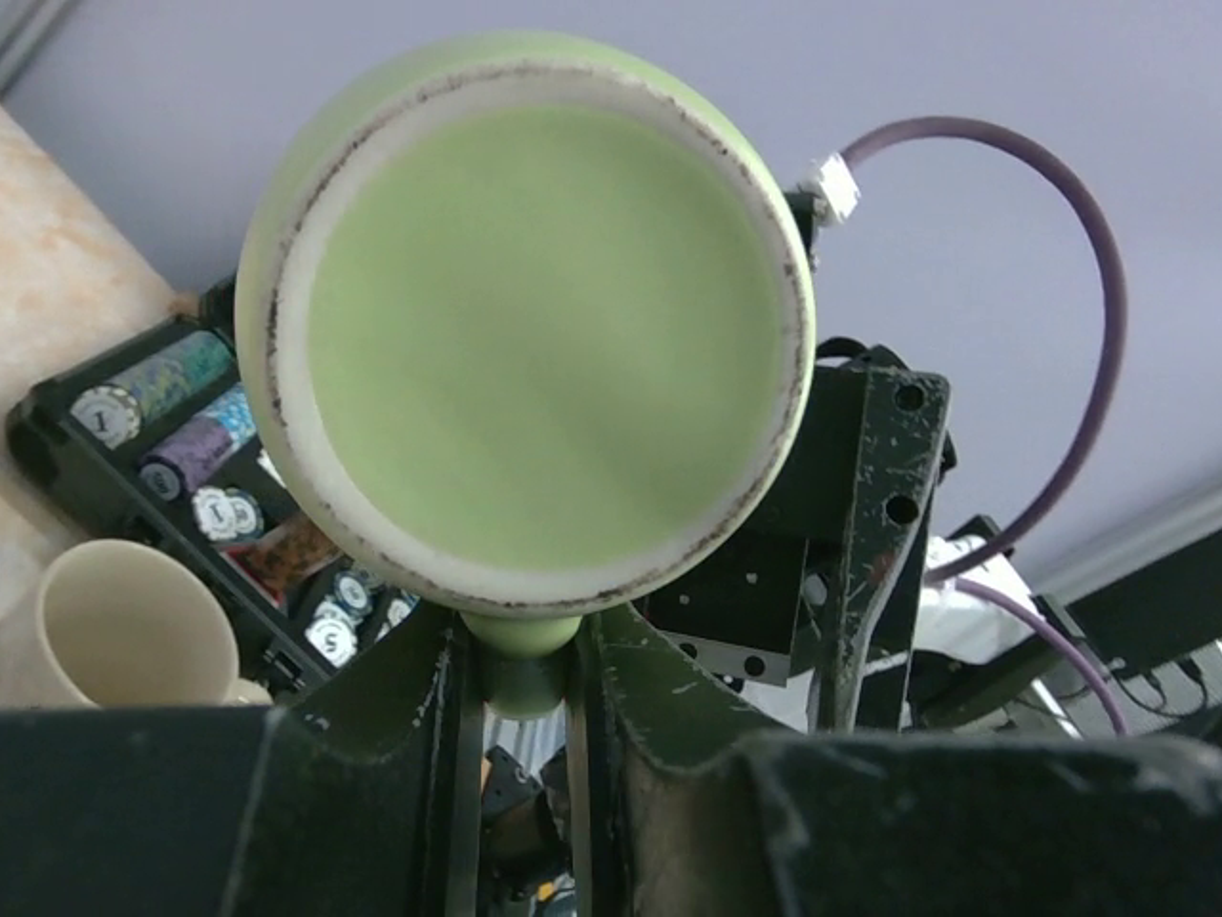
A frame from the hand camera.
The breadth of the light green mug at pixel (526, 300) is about 2.4 in.
